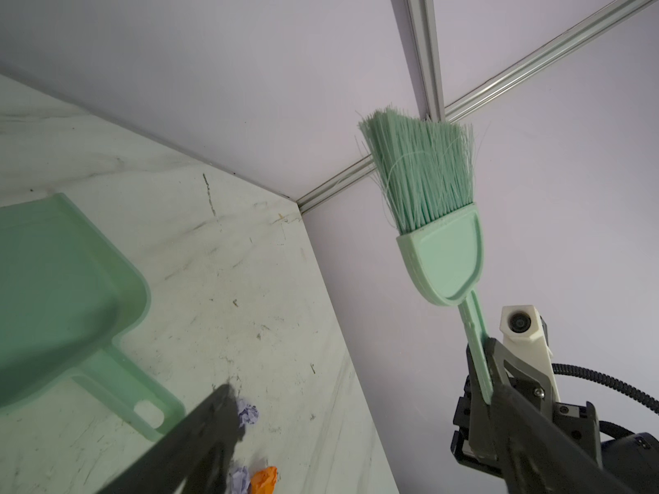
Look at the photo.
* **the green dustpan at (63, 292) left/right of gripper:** Left.
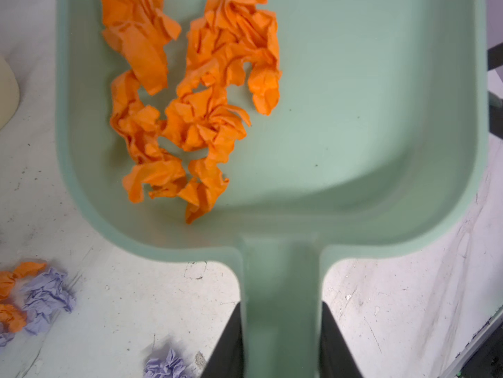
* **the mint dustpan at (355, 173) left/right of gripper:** Right.
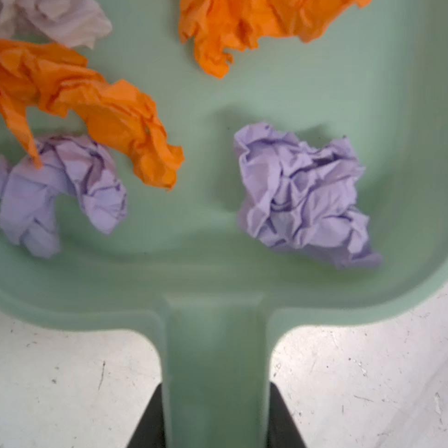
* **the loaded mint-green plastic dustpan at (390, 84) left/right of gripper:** Right.
